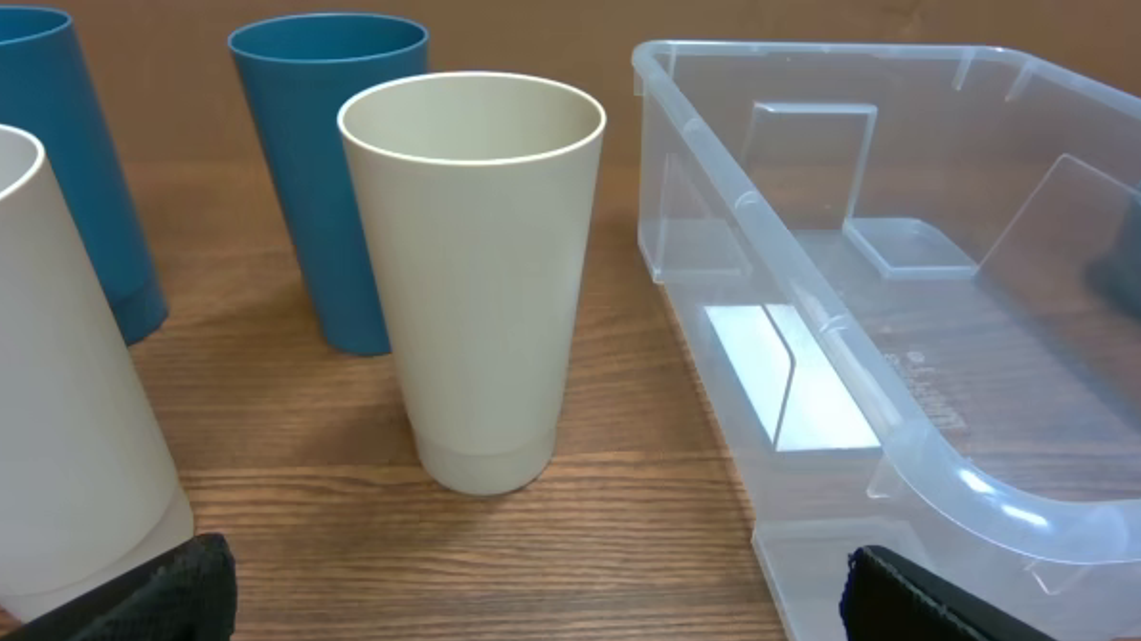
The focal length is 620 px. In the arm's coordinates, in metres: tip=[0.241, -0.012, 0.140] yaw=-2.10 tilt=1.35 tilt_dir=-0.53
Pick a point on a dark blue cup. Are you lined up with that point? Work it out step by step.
Dark blue cup: at (301, 67)
Spot straight below the gripper: below the image
Offset right in the image ≈ -0.102 m
Offset up in the image ≈ 0.216 m
Image right, in the arm's axes = (cos(yaw), sin(yaw)) = (cos(-2.10), sin(-2.10)) = (-0.505, -0.863)
Image up, in the arm's axes = (-sin(yaw), cos(yaw)) = (0.863, -0.505)
Move = offset right × image right + offset up × image up = -0.102 × (-0.505, -0.863) + 0.216 × (0.863, -0.505) = (0.238, -0.021) m
Target = tip + move = (0.241, -0.012) + (0.238, -0.021) = (0.479, -0.033) m
Distance to move = √(0.238² + (-0.021)²) = 0.239 m
Lined up (within 0.02 m)? 0.239 ≥ 0.02, so no
